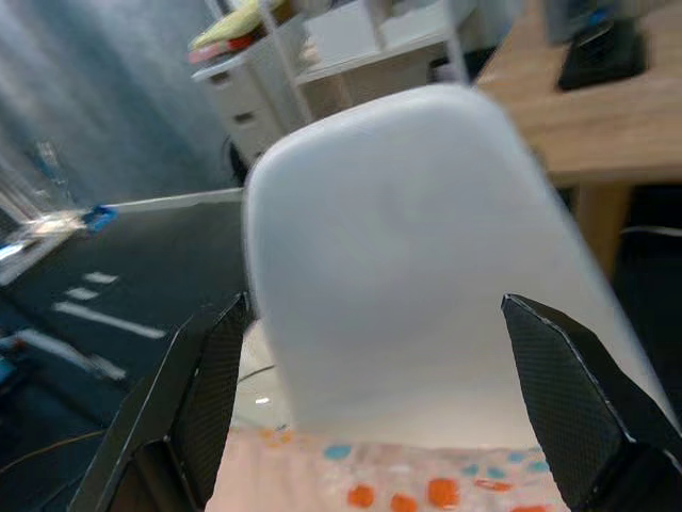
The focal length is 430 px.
Estimate how far from the lens the pillow @ column 405, row 486 is. Give it in cm. Digits only. 43.7
Estimate how far the pillow @ column 405, row 486 lies from the spot at column 218, row 382 in the physical scene. Give it in cm. Digits only. 42.3
Could you estimate how far the spot at column 183, row 462 is from the camera in cm? Digits only. 6.9
Please tell me the depth of the spot at column 588, row 434 as seen from the camera. Give it in cm. Digits only. 7.4
Say how far the spot at column 191, row 437 is from the spot at column 183, row 462. Give it in cm. Digits only. 0.4
I'd like the distance from the camera to the spot at column 218, row 382. Give it in cm. Digits only. 8.2
How far is the spot at column 507, row 124 from where the picture was taken in cm? Digits only. 33.4
